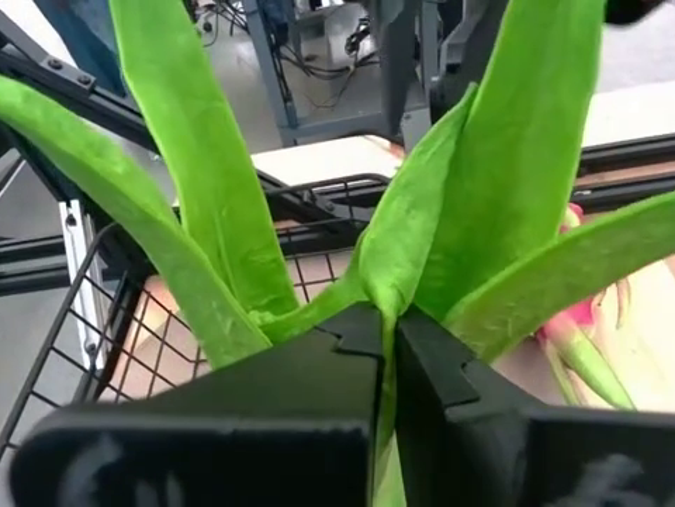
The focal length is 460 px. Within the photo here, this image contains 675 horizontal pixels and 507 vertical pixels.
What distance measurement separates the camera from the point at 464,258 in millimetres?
126

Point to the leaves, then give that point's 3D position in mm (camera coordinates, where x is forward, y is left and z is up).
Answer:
(494,157), at (113, -38, 24)

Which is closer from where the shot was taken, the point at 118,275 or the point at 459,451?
the point at 459,451

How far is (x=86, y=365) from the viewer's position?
40.2 cm

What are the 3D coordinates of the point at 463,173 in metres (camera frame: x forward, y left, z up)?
(0.115, -0.031, 0.020)

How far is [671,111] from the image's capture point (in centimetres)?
49.5

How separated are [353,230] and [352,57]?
71.74 inches

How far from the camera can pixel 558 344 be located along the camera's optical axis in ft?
0.933

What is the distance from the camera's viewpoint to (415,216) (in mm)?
106

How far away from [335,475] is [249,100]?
7.910 ft

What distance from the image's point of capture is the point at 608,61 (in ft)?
6.545

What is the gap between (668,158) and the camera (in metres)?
0.440

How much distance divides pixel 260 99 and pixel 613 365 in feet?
7.180

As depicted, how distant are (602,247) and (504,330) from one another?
0.096ft

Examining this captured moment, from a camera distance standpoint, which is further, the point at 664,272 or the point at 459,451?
the point at 664,272

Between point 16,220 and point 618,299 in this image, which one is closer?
point 618,299

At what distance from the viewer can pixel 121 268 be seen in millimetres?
454

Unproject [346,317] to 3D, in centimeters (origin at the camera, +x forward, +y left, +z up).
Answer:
(8.7, -0.2, -1.2)
